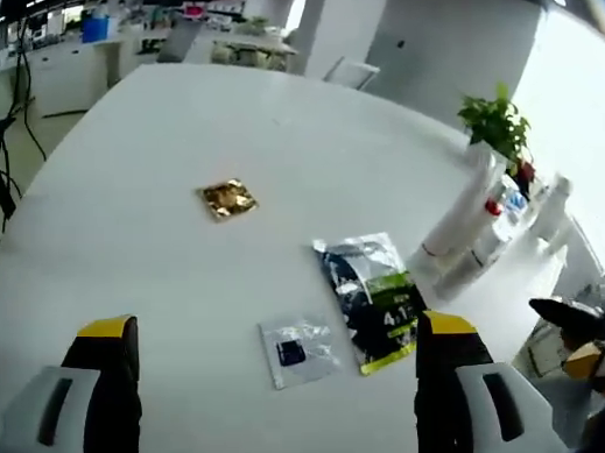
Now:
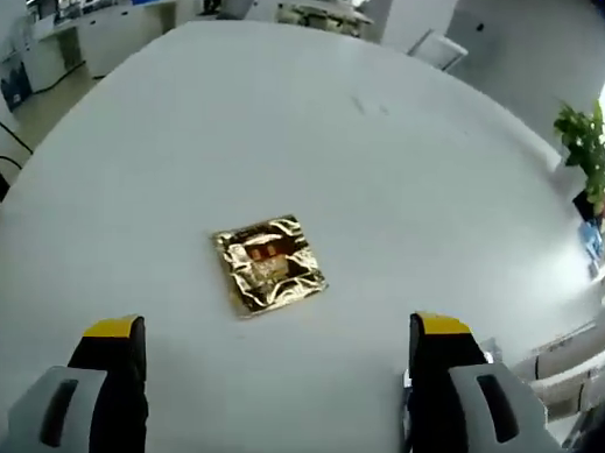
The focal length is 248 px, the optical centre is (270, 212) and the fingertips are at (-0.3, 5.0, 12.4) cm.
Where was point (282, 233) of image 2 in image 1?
[234, 186]
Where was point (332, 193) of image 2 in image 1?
[259, 169]
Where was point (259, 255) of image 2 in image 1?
[222, 195]
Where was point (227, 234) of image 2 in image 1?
[203, 188]
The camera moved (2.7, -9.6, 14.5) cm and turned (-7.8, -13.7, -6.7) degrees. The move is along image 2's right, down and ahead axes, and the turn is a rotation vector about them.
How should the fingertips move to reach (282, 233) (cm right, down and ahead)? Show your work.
Same point in image 1: (234, 186)
Lens distortion: small
Corrected for the turn = (234, 186) rotated by (7.8, 13.7, 6.7) degrees = (299, 151)
Shift in y = 151 - 233 = -82 px
Pixels from centre = 151 - 212 = -61 px
Depth = (focal length · move down - pixels from centre · move ahead) / shift = (248 · (-9.6) - (-61) · 14.5) / (-82) = (-2380.8 - (-884.5)) / (-82) = -1496.3 / (-82) = 18.2 cm
Right of the camera = (x - centre x) · depth / focal length = (282 - 270) · 18.2 / 248 = 0.9 cm
Down from the camera = (y - centre y) · depth / focal length = (233 - 212) · 18.2 / 248 = 1.5 cm
From the fingertips = (right, down, depth) - fingertips = (0.9, 1.5, 18.2) - (-0.3, 5.0, 12.4) = (1.2, -3.5, 5.8) cm
If I closed now, would that point be between the fingertips? no
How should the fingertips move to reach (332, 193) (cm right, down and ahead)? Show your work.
Same point in image 1: (259, 169)
Lens distortion: small
Corrected for the turn = (259, 169) rotated by (7.8, 13.7, 6.7) degrees = (327, 134)
Shift in y = 134 - 193 = -59 px
Pixels from centre = 134 - 212 = -78 px
Depth = (focal length · move down - pixels from centre · move ahead) / shift = (248 · (-9.6) - (-78) · 14.5) / (-59) = (-2380.8 - (-1131)) / (-59) = -1249.8 / (-59) = 21.2 cm
Right of the camera ≈ 5.5 cm
Down from the camera ≈ -1.6 cm
From the fingertips = (right, down, depth) - fingertips = (5.5, -1.6, 21.2) - (-0.3, 5.0, 12.4) = (5.8, -6.6, 8.8) cm
If I closed now, would that point be between the fingertips? no
